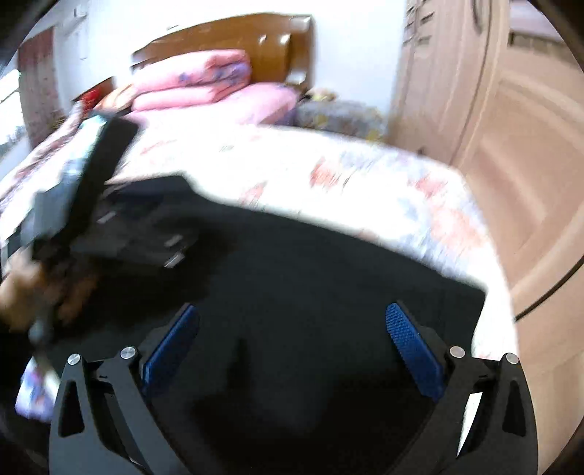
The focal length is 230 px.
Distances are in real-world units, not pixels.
Between pixel <140, 268> and pixel <404, 72>, the distance is 146 cm.
Between pixel <382, 356> and pixel <439, 183>, the distance is 35 cm.
Between pixel <335, 90> and pixel <396, 119>, the distance is 55 cm.
